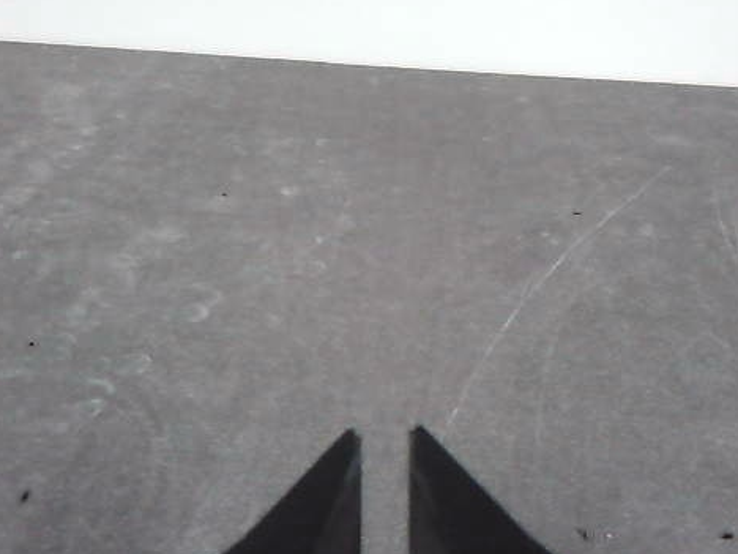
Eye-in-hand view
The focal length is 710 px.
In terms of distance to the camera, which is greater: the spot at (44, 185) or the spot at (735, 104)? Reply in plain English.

Of the spot at (44, 185) and the spot at (735, 104), the more distant from the viewpoint is the spot at (735, 104).

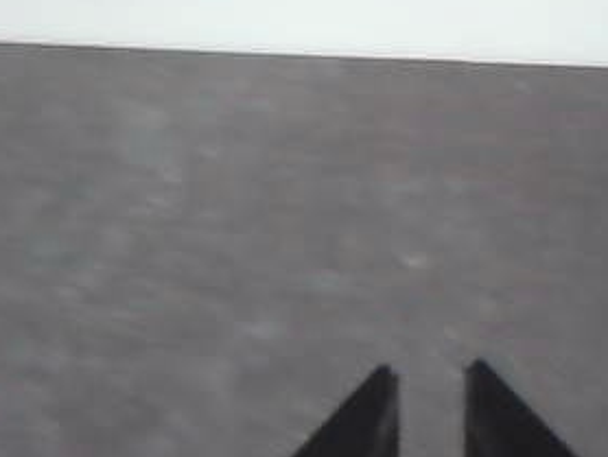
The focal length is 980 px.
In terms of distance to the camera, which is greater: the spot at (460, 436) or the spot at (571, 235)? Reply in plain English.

Of the spot at (460, 436) and the spot at (571, 235), the more distant from the viewpoint is the spot at (571, 235).

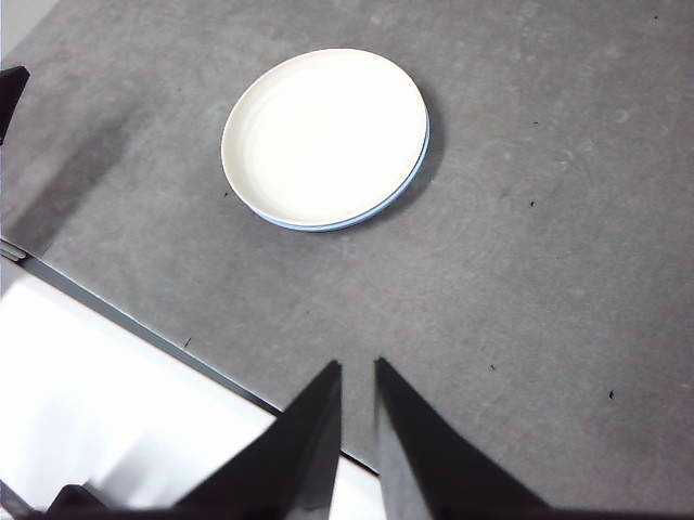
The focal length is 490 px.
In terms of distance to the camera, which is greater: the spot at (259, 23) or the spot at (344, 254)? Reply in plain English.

Of the spot at (259, 23) and the spot at (344, 254), the more distant from the viewpoint is the spot at (259, 23).

